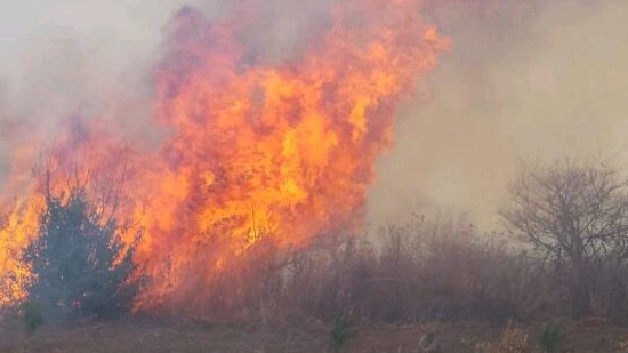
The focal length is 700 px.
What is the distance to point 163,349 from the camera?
563 inches

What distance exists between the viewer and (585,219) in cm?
2108

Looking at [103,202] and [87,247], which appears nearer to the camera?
[87,247]

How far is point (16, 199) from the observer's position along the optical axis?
26.2m

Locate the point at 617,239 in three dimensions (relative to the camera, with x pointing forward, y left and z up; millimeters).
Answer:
(20734, -8289, -1759)

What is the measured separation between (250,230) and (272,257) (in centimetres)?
154

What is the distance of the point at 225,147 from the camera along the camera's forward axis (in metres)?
23.0

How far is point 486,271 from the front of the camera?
69.4 feet

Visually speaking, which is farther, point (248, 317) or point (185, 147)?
point (185, 147)

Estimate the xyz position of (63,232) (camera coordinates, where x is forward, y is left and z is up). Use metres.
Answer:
(19.75, 7.37, -1.65)

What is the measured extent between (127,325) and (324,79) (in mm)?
10216

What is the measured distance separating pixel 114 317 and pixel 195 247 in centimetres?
435

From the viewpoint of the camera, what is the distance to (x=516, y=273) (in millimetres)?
20798

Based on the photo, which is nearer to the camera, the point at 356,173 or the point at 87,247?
the point at 87,247

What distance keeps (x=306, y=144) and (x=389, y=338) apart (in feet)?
28.9

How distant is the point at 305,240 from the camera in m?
22.7

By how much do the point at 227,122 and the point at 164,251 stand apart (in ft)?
15.9

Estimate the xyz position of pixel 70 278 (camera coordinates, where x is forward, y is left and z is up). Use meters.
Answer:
(19.40, 7.04, -2.95)

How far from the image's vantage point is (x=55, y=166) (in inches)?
1018

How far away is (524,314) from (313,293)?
577 cm

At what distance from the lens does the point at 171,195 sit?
78.2 ft
